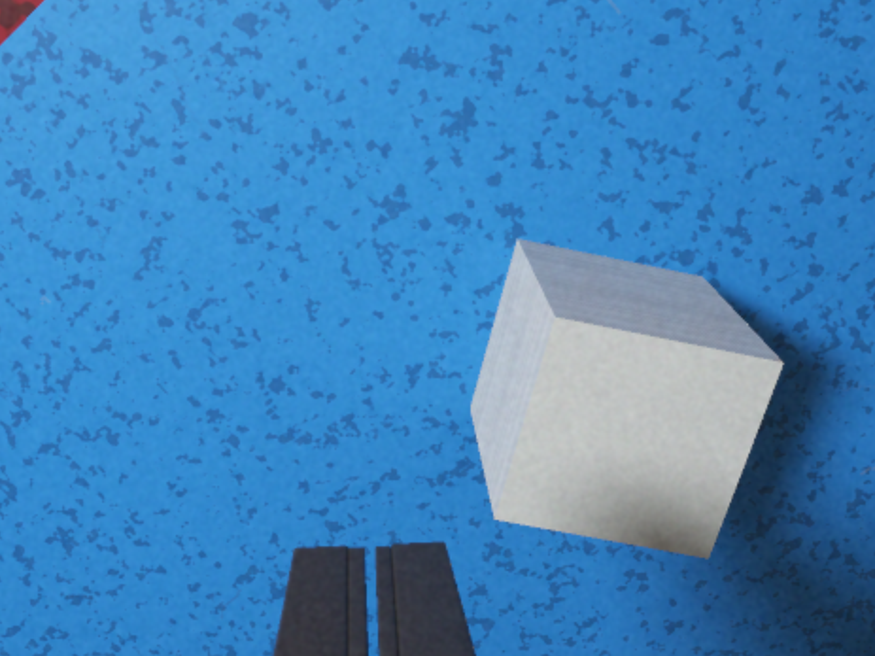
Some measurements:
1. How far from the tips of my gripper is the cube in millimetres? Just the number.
64
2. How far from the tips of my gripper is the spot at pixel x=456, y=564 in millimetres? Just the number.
108
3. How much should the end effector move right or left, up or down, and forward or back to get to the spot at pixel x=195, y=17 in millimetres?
left by 28; up by 53; forward by 87
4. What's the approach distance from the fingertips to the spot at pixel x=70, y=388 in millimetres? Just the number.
89
